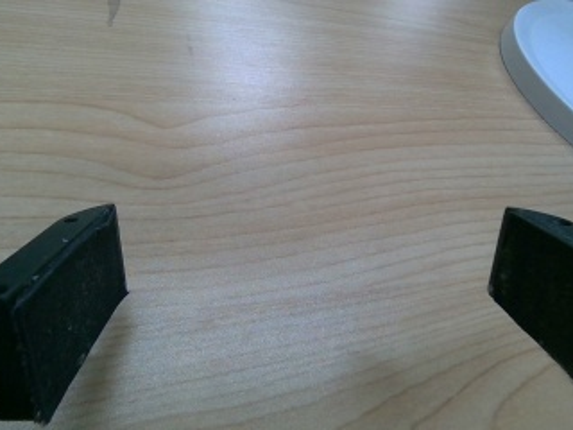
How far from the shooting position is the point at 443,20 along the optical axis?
0.255m

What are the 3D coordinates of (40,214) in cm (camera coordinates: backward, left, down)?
(-11.3, 7.4, 0.0)

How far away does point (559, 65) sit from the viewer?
0.767 ft

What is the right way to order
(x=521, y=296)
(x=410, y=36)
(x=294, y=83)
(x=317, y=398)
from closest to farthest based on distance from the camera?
(x=521, y=296)
(x=317, y=398)
(x=294, y=83)
(x=410, y=36)

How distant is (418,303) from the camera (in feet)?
0.419

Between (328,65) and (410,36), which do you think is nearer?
(328,65)

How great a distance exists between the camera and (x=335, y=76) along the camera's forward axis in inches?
7.50

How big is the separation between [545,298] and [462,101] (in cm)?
15.5

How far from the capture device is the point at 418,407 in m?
0.108

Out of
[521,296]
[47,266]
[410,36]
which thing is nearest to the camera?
[47,266]

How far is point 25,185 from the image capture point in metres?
0.117

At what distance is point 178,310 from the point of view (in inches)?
4.22

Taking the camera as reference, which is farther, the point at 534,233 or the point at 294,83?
the point at 294,83

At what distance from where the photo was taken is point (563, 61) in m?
0.238

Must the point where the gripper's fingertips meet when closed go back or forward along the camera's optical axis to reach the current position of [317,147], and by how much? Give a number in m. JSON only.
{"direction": "forward", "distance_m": 0.046}

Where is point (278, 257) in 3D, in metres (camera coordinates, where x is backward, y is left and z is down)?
(-0.125, 0.003, 0.014)

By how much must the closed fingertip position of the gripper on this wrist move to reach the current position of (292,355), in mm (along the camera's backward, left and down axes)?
(4, 3, 37)

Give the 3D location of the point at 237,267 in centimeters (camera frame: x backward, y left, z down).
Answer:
(-11.9, 1.5, 1.6)

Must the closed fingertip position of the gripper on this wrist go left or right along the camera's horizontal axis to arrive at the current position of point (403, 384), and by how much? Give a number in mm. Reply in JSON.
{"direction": "right", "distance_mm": 29}

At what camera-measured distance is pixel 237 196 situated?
0.441ft

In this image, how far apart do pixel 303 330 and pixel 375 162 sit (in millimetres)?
80

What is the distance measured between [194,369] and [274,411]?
23mm

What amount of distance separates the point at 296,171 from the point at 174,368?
82 millimetres

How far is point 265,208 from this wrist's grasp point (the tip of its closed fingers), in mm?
26

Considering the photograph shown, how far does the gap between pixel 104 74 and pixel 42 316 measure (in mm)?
124

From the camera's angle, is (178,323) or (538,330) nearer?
(538,330)
